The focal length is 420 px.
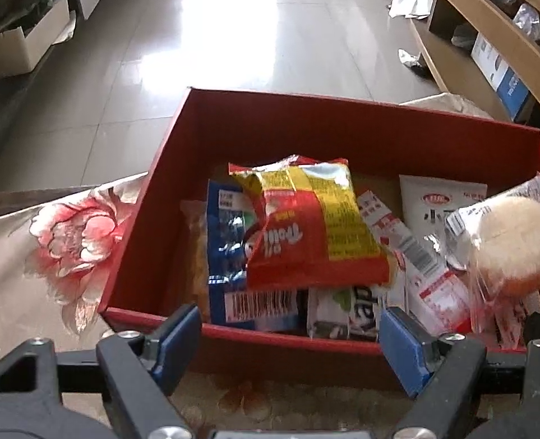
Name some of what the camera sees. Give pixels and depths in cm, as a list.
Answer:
- red box (344,131): 29.1 cm
- snack packets (316,232): 20.4 cm
- table (8,277): 25.9 cm

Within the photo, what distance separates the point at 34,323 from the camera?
241 mm

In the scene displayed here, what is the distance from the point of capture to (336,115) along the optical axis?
0.930 ft

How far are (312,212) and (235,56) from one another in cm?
83.7

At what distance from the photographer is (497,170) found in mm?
293

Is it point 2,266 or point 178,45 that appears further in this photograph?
point 178,45

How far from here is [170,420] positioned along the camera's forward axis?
2.63 inches

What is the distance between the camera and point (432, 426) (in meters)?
0.062

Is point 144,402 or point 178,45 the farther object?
point 178,45

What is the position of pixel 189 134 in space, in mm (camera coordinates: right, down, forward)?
(-56, -59, 285)

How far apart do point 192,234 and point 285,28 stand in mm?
943

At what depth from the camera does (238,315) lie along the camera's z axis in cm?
21.3

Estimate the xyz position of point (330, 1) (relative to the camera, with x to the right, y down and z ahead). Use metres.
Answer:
(0.183, -0.683, 1.178)

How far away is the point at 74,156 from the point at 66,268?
1.732ft

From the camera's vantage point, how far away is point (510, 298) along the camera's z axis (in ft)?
0.683

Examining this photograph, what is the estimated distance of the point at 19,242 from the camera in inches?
10.90

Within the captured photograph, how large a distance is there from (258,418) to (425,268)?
0.434 ft

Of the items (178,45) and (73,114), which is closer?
(73,114)
